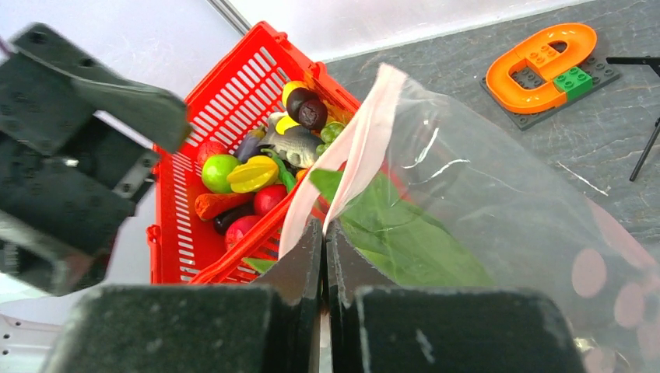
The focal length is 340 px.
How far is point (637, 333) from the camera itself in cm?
29.7

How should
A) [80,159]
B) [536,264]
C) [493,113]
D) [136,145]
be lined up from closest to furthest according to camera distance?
[80,159] → [136,145] → [536,264] → [493,113]

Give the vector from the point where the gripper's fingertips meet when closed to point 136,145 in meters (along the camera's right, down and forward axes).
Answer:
(-0.120, -0.043, 0.062)

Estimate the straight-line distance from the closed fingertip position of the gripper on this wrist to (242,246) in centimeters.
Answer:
19.8

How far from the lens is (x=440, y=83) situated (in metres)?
0.611

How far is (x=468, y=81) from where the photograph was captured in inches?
22.67

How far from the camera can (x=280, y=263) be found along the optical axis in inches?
3.67

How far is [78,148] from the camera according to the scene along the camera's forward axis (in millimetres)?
191

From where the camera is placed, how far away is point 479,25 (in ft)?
2.054

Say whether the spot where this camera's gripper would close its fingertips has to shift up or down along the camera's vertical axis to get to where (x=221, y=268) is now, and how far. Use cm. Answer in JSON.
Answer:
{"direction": "down", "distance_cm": 6.2}

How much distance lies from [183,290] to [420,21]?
781 millimetres

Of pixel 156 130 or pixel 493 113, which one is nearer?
pixel 156 130

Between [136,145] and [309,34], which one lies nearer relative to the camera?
[136,145]

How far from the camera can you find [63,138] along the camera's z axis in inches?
7.00

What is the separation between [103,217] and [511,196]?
1.054 feet

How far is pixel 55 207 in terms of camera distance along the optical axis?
0.175 meters

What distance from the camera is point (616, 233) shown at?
0.330 meters

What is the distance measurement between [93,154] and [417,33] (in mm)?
685

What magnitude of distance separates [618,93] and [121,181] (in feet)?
1.810

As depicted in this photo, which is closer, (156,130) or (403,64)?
(156,130)

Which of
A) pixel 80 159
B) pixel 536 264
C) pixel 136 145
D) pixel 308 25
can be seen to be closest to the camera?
pixel 80 159

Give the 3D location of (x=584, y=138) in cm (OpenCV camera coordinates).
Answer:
(32.3, -6.2, 41.9)

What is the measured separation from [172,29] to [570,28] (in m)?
0.807

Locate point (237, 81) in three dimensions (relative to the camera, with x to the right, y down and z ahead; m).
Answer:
(-0.185, -0.217, 0.687)

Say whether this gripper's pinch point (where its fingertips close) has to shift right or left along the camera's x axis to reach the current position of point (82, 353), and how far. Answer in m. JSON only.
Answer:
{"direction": "left", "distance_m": 0.021}

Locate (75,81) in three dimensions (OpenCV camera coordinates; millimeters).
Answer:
(-132, -55, 175)

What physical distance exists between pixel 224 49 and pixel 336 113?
21.48 inches
